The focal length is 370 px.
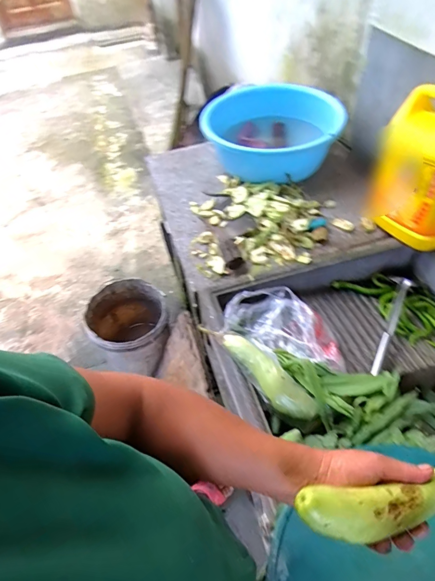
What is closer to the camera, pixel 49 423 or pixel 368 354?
pixel 49 423

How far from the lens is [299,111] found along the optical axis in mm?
1130

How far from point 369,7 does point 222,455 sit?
1.082 meters

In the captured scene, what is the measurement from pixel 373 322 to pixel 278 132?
0.701 metres

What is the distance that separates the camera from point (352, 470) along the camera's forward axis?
356mm

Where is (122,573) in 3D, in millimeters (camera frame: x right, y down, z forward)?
(-48, 143, 185)

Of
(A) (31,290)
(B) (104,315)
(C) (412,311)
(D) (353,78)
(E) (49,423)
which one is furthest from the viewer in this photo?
(A) (31,290)

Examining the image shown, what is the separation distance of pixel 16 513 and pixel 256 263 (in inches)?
28.47

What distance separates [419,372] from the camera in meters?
0.710

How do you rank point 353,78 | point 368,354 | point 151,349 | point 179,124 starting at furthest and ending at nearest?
point 179,124, point 151,349, point 353,78, point 368,354

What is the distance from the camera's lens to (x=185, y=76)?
2.223 meters

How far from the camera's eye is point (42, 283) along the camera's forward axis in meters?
1.908

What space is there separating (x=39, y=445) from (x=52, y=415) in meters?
0.019

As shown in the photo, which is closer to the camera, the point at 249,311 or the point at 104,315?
the point at 249,311

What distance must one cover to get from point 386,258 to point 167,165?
69.7 centimetres

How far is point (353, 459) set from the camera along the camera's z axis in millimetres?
363

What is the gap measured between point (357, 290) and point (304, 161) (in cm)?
36.1

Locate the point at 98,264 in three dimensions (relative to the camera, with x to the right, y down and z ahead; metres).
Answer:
(-0.651, -0.141, 2.004)

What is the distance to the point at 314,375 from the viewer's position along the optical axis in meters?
0.631

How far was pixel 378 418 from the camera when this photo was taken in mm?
593

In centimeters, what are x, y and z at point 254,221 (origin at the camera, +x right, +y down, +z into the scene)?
(9.0, -16.9, 89.6)

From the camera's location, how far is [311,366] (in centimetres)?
63.3
